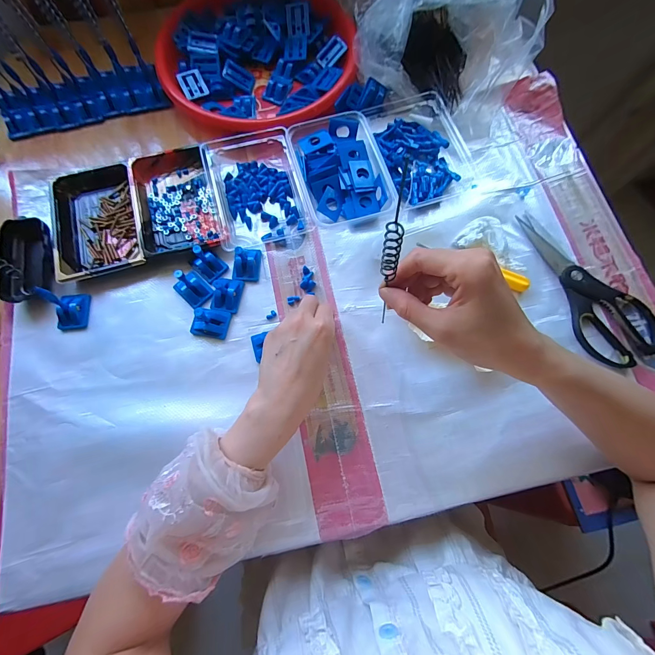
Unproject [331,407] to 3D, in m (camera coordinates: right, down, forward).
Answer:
(0.005, 0.093, 0.368)

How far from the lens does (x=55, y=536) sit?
331 mm

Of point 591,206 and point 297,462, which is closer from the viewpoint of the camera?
point 297,462

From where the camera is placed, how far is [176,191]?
1.483 feet

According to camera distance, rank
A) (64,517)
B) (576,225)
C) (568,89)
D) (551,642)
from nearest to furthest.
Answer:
1. (551,642)
2. (64,517)
3. (576,225)
4. (568,89)

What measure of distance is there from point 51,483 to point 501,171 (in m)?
0.691

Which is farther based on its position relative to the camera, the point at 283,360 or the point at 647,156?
the point at 647,156

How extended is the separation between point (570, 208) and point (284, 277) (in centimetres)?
40.3

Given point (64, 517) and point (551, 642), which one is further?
point (64, 517)

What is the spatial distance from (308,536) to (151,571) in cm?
14.9

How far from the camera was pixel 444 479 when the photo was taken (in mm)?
354

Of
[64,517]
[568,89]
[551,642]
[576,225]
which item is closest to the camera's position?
[551,642]

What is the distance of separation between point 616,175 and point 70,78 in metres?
1.755

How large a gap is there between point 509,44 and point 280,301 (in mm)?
477

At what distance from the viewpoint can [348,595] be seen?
0.337 m

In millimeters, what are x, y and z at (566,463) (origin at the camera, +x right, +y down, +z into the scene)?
(255, 145, 342)

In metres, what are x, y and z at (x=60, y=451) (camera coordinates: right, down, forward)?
(-0.299, 0.138, 0.357)

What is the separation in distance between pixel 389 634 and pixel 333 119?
1.905 ft

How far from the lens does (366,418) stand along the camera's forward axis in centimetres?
36.5

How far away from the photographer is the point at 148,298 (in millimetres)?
411

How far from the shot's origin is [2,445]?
0.366 metres

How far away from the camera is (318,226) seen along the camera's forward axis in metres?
0.436

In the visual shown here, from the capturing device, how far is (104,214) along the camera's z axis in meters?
0.444
